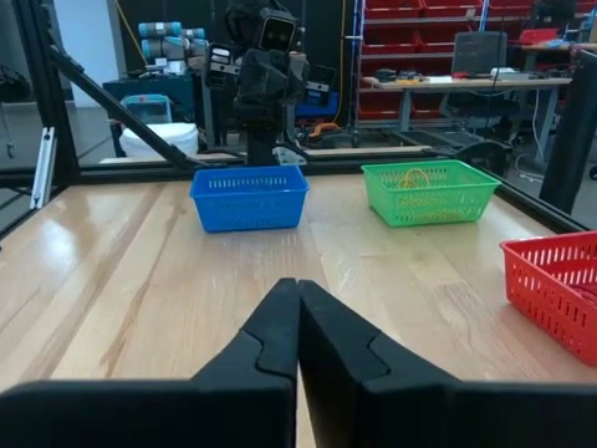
I'm checking: pixel column 353, row 50 further than 300 inches from the camera? Write 1 for yes and 0 for no.
0
What depth does the camera see pixel column 82, row 117 at? A rough figure will do.
169 inches.
depth of pixel column 437, row 105
A rough figure will do.
144 inches.
dist pixel column 437, row 105 to pixel column 25, row 259? A rough figure will do.
146 inches.
When you look at this picture and think about how far things are from the camera, which would you say is nearer, pixel column 25, row 259 or pixel column 557, row 255?
Pixel column 557, row 255.
Give me the range from the camera to pixel column 416, row 416. A rough figure will do.
2 inches.
